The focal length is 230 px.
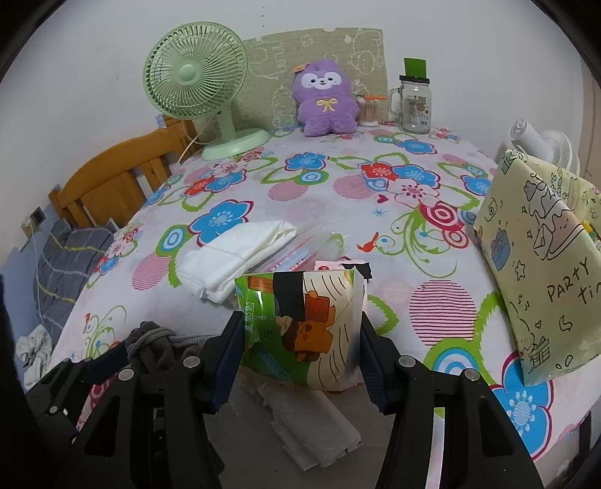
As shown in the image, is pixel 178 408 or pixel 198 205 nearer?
pixel 178 408

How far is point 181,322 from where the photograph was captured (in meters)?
0.17

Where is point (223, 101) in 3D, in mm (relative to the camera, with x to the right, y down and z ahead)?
(-147, -306, 360)

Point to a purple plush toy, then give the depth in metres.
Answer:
(327, 102), 0.412 metres

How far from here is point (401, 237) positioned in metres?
0.20

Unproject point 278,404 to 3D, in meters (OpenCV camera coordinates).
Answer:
(-0.011, 0.080, 0.108)

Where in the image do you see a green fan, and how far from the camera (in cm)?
(199,90), 31.7 cm

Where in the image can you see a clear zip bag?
(301, 248)

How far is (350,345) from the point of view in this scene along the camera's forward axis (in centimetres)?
8.9

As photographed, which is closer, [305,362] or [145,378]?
[145,378]

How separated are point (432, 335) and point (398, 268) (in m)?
0.06

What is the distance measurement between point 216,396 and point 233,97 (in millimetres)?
477

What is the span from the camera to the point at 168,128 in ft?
1.69

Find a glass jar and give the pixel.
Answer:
(413,102)

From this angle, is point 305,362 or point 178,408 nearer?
point 178,408

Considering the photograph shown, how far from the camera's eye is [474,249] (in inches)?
6.90

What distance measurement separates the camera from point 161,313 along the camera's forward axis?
0.593 feet

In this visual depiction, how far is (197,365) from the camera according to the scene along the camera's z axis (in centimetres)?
7.2

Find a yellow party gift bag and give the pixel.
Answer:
[541,263]

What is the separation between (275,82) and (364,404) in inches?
26.12

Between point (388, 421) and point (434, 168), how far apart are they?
1.110 feet

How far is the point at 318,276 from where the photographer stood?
10.2 cm
